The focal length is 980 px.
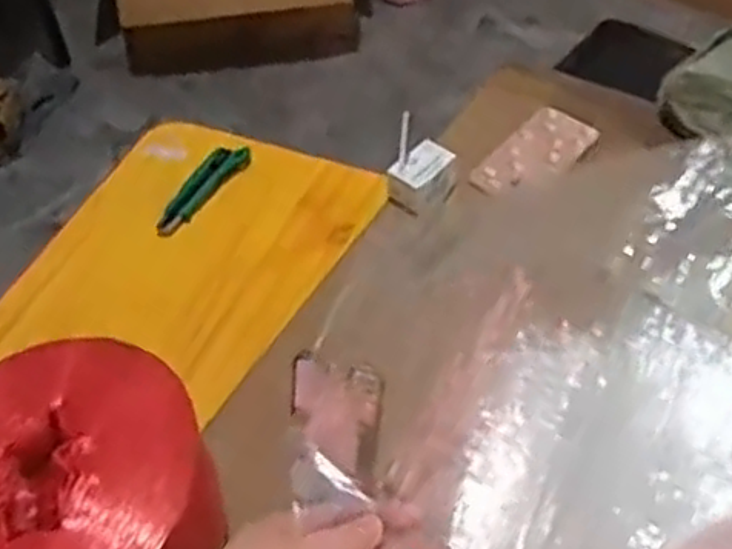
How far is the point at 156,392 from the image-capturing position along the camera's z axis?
2.513ft

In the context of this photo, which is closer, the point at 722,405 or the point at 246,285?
the point at 722,405

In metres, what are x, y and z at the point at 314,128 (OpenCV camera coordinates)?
(-0.130, -0.369, 2.462)

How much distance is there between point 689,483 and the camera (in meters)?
0.549

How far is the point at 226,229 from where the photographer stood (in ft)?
3.709

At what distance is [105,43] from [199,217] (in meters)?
1.312

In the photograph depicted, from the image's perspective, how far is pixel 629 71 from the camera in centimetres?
175.9

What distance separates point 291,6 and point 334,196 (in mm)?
1360

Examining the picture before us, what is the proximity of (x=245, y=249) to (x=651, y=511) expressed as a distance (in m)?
0.662

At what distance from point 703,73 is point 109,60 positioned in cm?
152.0

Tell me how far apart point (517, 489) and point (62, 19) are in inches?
78.26

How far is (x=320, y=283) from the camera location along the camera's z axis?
1005 mm

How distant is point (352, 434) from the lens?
2.586ft

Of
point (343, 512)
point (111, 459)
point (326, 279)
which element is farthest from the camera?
point (326, 279)

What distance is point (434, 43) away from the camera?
2.463m

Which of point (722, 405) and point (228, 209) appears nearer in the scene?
point (722, 405)

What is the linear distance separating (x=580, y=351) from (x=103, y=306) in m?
0.603

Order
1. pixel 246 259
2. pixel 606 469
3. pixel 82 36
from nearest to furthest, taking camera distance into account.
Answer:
1. pixel 606 469
2. pixel 246 259
3. pixel 82 36

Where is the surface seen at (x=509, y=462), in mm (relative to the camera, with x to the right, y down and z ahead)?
(82, 107, 563)

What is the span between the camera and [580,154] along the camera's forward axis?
3.793 ft

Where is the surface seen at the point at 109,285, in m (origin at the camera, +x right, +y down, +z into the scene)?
(-0.283, 0.012, 1.068)

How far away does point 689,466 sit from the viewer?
1.822 feet

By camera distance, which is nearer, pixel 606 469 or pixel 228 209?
pixel 606 469
